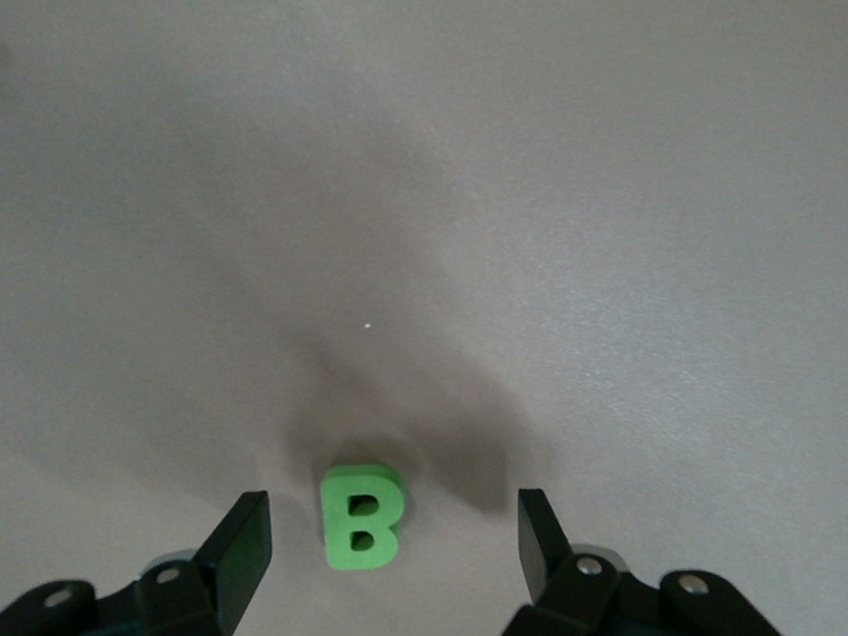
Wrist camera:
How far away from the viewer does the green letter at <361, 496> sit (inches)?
about 6.3 in
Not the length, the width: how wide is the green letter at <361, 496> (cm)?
about 2.3 cm
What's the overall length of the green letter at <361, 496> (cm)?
about 3.3 cm
